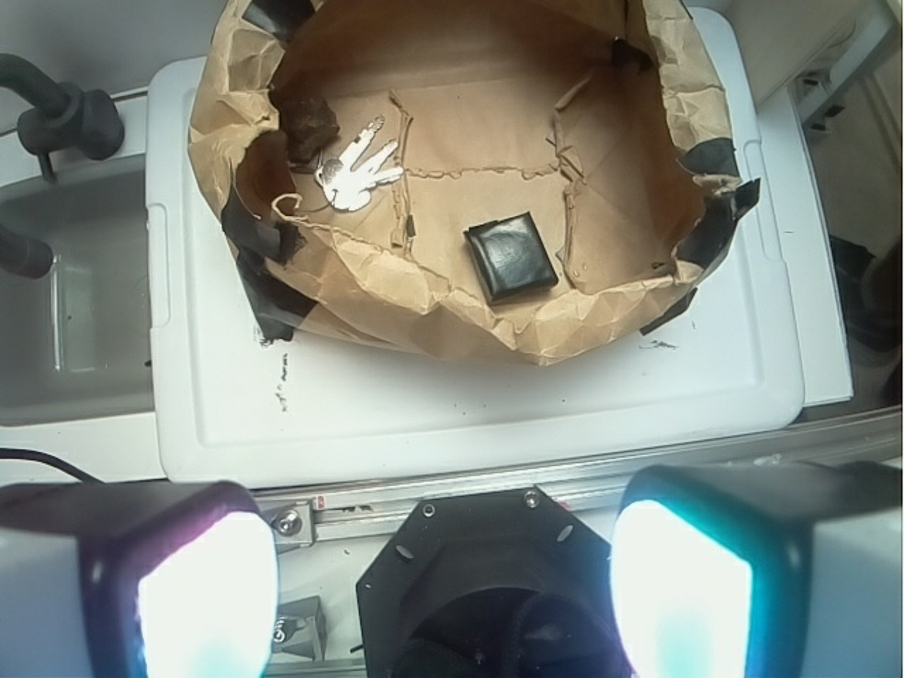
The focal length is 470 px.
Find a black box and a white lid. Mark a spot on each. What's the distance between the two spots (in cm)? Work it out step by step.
Black box: pixel (509, 257), depth: about 27.6 cm
White lid: pixel (466, 403), depth: about 28.9 cm
Gap across the image: about 9.1 cm
Depth gap = 28.9 - 27.6 = 1.3 cm
Straight-line distance = sqrt(gap across the image^2 + depth gap^2) = sqrt(9.1^2 + 1.3^2) = 9.2 cm
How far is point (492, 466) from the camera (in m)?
0.286
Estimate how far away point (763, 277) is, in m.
0.289
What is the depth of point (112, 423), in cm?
30.2
